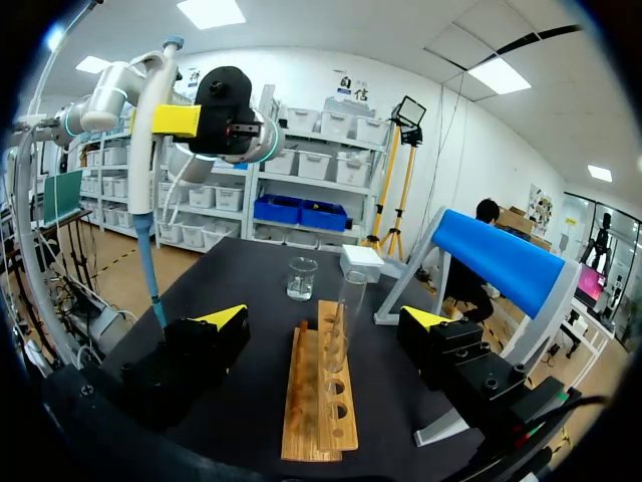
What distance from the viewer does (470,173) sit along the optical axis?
2.366m

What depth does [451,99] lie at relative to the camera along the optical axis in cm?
205.1

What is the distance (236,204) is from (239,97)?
188.4cm

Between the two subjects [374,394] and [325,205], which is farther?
[325,205]

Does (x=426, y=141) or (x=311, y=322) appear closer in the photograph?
(x=311, y=322)

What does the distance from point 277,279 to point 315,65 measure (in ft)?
8.275

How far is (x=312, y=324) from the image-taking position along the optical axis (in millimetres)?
393

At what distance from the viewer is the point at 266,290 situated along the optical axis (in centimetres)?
47.6

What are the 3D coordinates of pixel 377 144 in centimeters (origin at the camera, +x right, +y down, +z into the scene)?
(47.3, -83.0, 176.0)

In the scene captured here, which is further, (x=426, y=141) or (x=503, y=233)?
(x=426, y=141)

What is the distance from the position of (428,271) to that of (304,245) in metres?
1.729

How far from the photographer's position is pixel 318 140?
6.508 ft

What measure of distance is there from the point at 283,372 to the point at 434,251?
283.0cm

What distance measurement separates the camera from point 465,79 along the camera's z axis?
161.4cm

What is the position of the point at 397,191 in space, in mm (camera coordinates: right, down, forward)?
(858, -526, 2383)

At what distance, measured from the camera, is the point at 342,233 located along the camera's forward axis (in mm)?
1959

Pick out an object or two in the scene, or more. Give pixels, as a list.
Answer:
- test tube (351, 301)
- beaker (301, 279)

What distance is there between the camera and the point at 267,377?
25.3cm
